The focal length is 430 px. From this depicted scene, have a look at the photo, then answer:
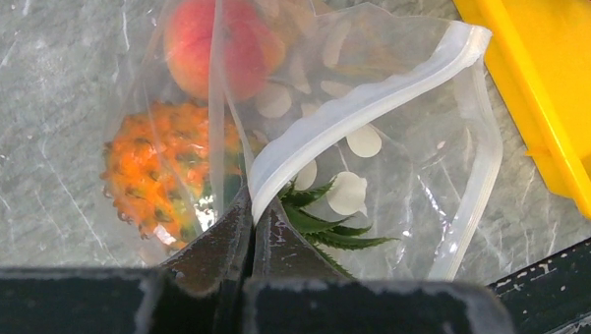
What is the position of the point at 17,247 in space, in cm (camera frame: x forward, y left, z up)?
(33.7, 22.6, -6.5)

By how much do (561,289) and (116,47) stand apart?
0.443 meters

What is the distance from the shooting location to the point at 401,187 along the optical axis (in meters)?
0.367

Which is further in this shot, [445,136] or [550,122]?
[445,136]

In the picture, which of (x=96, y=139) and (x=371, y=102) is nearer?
(x=371, y=102)

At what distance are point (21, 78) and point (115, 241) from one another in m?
0.152

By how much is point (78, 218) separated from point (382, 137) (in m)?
0.261

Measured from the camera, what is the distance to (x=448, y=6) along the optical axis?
1.197 ft

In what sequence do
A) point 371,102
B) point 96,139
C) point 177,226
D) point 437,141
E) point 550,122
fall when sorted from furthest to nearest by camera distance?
point 437,141
point 96,139
point 550,122
point 177,226
point 371,102

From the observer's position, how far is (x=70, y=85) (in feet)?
1.090

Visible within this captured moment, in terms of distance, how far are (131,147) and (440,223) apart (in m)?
0.260

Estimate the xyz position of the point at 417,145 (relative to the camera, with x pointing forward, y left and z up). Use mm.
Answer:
(366, -104, 18)

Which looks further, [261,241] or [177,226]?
[177,226]

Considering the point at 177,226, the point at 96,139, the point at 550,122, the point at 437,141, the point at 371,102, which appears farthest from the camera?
the point at 437,141

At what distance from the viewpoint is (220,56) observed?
0.891ft

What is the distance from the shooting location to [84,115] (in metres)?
0.335

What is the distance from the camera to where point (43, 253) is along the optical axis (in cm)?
34.0

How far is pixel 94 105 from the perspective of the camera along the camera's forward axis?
0.336 meters

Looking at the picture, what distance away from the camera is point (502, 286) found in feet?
1.276

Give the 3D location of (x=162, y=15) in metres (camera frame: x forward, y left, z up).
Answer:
(0.332, 0.107, 0.123)

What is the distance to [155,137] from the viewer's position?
0.263m

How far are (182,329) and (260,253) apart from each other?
1.85 inches

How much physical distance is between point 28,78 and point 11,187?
89mm
